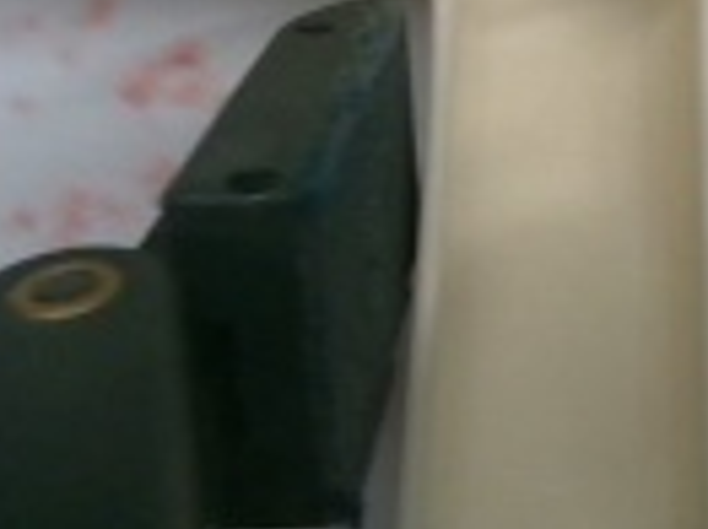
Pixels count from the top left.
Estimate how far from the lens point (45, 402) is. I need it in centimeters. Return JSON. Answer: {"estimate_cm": 7.1}
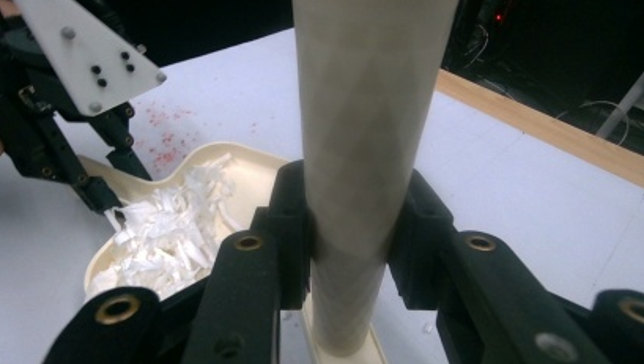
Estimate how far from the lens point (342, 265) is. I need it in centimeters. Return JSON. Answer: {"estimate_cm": 8.8}
